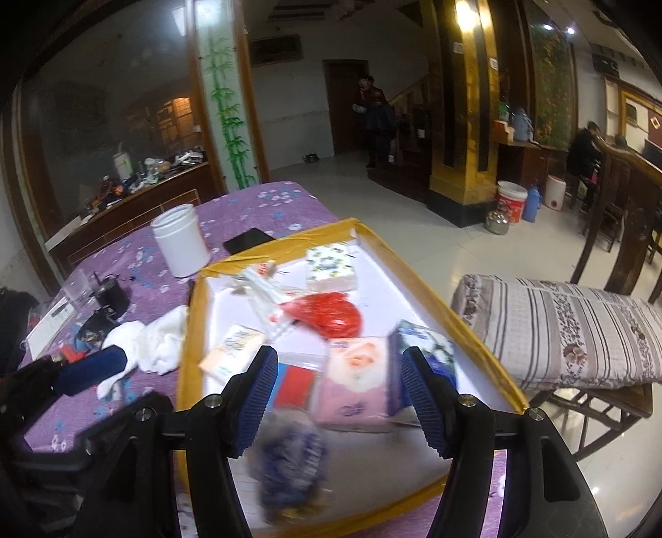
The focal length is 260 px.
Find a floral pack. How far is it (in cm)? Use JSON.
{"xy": [331, 271], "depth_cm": 27.6}
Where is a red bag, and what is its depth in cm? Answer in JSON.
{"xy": [327, 313], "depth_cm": 21.9}
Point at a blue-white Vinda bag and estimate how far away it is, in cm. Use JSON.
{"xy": [292, 459], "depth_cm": 12.3}
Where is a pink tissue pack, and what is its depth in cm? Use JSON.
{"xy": [356, 383], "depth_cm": 16.6}
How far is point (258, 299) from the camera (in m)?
0.269
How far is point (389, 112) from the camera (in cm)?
251.3
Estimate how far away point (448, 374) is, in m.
0.158
